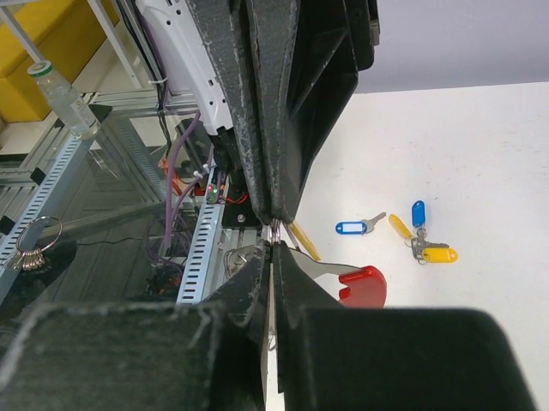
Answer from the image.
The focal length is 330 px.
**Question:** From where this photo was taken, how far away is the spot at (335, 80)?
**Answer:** Estimated at 14.4 cm.

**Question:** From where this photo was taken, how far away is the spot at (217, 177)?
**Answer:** Estimated at 63.9 cm.

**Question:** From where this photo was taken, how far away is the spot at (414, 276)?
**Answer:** Estimated at 46.6 cm.

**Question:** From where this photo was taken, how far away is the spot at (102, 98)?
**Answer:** Estimated at 86.0 cm.

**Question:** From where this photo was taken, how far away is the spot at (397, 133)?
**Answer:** Estimated at 63.7 cm.

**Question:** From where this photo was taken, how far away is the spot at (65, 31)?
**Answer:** Estimated at 227.1 cm.

